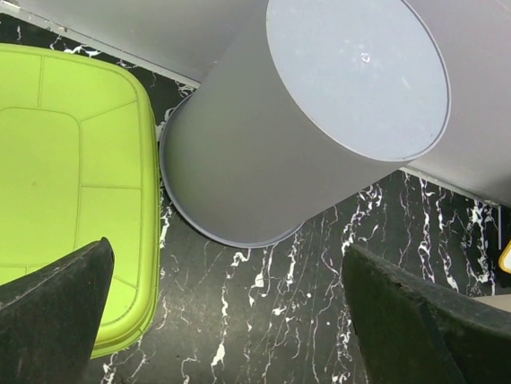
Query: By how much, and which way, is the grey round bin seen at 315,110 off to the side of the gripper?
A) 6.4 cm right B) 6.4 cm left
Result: A) 6.4 cm right
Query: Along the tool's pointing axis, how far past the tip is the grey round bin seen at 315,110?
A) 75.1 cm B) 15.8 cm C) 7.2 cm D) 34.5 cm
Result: B) 15.8 cm
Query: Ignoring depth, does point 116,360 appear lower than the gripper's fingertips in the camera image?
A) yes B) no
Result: A) yes
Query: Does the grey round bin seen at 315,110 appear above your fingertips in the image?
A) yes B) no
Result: A) yes
